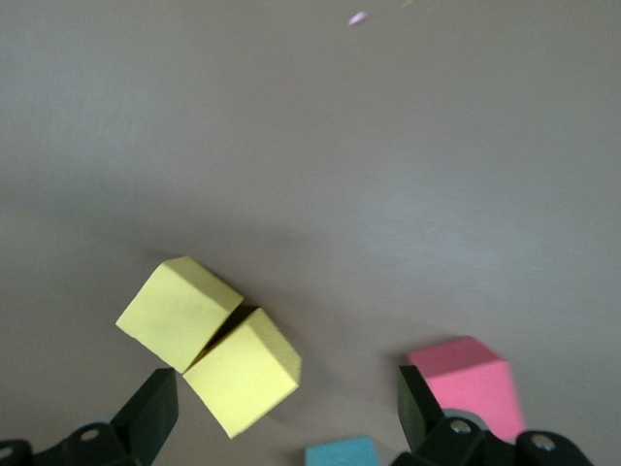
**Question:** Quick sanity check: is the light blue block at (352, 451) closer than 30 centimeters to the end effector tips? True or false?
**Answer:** true

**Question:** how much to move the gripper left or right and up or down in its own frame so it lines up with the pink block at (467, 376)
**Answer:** right: 12.5 centimeters; down: 5.7 centimeters

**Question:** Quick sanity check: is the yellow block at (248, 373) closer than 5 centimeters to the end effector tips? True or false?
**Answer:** false

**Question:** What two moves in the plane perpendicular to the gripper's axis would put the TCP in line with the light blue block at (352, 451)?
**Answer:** right: 4.6 centimeters; down: 14.0 centimeters

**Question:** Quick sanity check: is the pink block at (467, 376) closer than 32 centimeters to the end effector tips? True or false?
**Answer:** true

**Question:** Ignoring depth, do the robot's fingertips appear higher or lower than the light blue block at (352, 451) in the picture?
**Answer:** higher

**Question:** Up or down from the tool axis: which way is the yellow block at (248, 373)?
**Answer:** down

